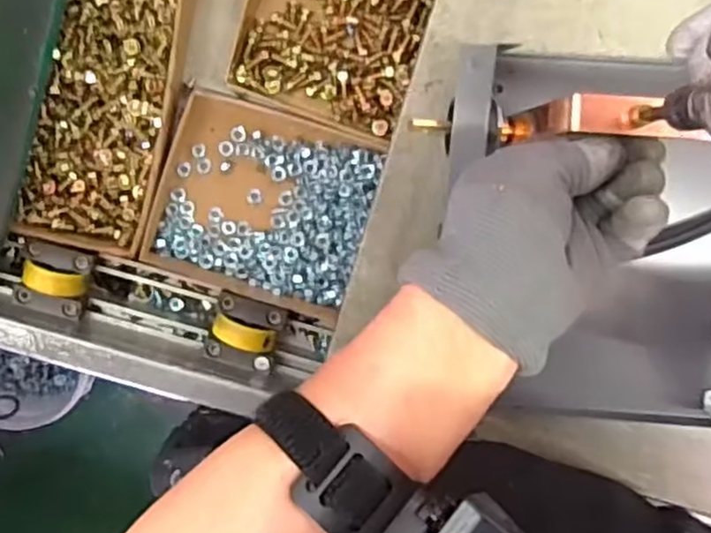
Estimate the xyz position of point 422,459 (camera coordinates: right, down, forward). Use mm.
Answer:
(24, 75, 285)

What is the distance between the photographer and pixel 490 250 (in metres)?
0.284

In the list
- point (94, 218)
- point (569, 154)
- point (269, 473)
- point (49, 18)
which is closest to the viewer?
point (269, 473)

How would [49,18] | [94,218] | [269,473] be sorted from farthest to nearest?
[94,218] → [49,18] → [269,473]

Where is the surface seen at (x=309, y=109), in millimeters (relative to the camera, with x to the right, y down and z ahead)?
(-37, -119, 504)

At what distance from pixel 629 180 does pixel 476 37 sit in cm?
16.2

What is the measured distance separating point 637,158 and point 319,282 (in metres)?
0.255

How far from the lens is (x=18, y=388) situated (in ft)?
3.763

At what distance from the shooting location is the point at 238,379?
506mm

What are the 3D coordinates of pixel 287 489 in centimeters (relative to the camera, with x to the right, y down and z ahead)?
(-2.8, 8.4, 26.7)

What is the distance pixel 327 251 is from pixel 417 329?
0.799 ft

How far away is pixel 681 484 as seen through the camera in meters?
0.523

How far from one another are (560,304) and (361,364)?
87 mm

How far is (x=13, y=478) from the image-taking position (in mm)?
1317

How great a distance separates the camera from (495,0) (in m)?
0.440

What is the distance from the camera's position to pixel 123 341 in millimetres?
519

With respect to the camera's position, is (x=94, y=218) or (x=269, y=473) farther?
(x=94, y=218)

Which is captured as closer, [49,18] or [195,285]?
[49,18]

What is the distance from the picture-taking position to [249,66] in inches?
19.23

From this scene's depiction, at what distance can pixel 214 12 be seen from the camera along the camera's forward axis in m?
0.495

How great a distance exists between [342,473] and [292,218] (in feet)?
0.937

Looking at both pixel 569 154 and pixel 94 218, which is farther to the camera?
pixel 94 218

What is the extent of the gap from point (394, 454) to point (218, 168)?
301 mm
